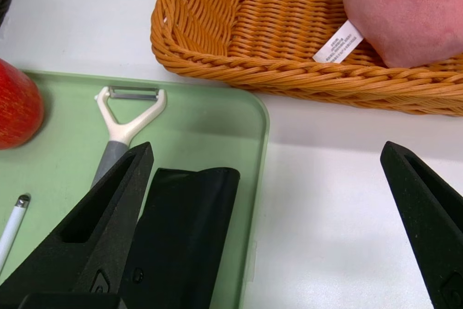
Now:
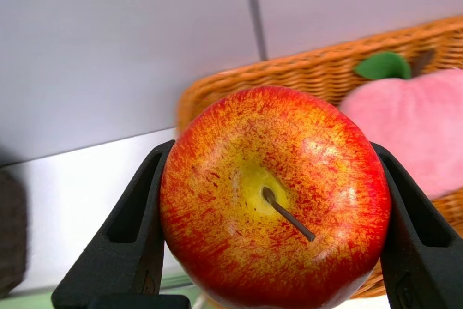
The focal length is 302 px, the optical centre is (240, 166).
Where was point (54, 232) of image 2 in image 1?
[32, 25]
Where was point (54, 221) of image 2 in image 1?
[36, 16]
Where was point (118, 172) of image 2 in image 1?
out of view
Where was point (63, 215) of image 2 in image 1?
[48, 13]
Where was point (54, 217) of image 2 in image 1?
[38, 13]
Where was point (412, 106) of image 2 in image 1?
out of view
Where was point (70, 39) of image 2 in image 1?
out of view
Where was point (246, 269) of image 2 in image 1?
moved
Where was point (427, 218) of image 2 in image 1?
on the gripper
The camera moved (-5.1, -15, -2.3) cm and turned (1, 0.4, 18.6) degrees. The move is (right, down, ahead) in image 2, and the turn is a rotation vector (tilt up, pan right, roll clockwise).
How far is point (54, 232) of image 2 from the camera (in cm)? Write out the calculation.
Same point in image 1: (32, 25)
Lens distortion: small
With the camera's turn undone = (32, 25) rotated by (-1, -0.4, -18.6) degrees = (-3, 104)
Shift in y = 104 - 232 = -128 px
Pixels from centre = 104 - 166 = -62 px
Depth = (focal length · move down - pixels from centre · move ahead) / shift = (302 · (-15) - (-62) · (-2.3)) / (-128) = (-4530 - 142.6) / (-128) = -4672.6 / (-128) = 36.5 cm
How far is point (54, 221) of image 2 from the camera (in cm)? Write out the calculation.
Same point in image 1: (36, 16)
Lens distortion: small
With the camera's turn undone = (36, 16) rotated by (-1, -0.4, -18.6) degrees = (-2, 95)
Shift in y = 95 - 221 = -126 px
Pixels from centre = 95 - 166 = -71 px
Depth = (focal length · move down - pixels from centre · move ahead) / shift = (302 · (-15) - (-71) · (-2.3)) / (-126) = (-4530 - 163.3) / (-126) = -4693.3 / (-126) = 37.2 cm
